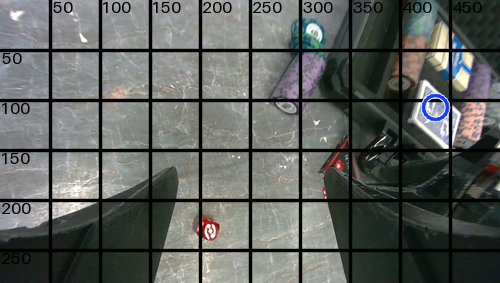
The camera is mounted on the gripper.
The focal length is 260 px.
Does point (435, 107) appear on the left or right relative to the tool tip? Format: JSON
{"answer": "right"}

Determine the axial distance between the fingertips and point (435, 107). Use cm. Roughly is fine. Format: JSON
{"answer_cm": 17}

